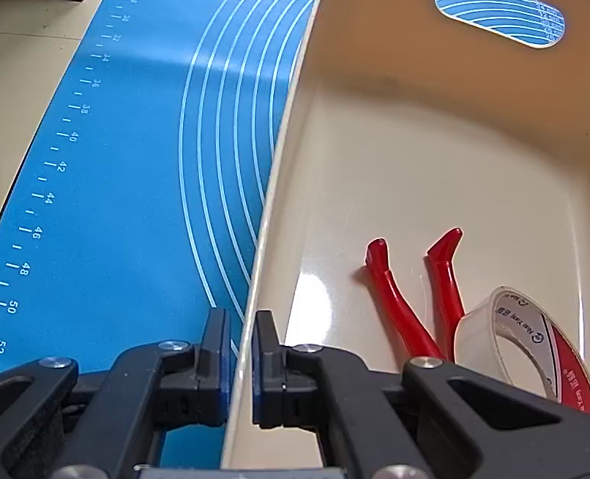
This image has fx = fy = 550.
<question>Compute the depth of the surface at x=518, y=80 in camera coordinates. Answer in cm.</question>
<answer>30.4 centimeters</answer>
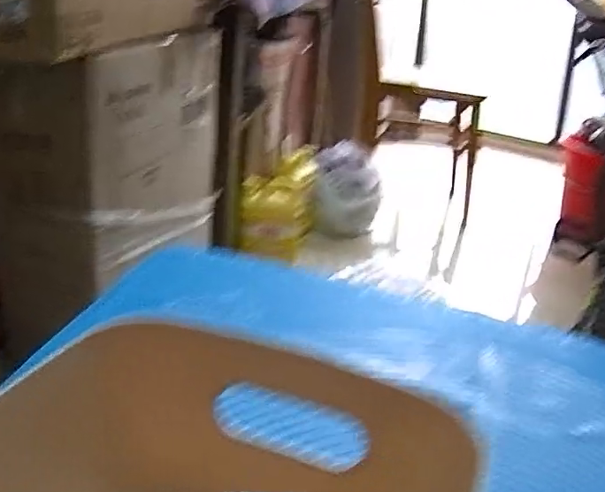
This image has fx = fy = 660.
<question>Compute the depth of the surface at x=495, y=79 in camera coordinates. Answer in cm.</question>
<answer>310.8 centimeters</answer>
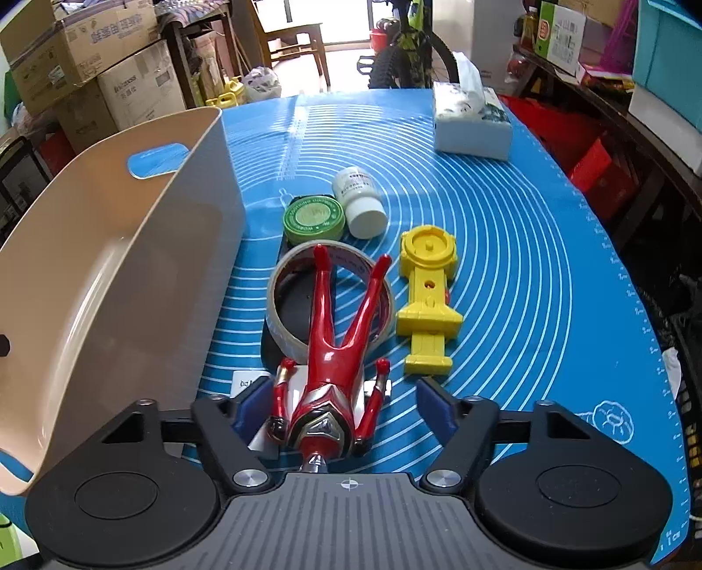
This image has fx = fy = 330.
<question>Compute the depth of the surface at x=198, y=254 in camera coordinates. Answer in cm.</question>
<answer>19.5 centimeters</answer>
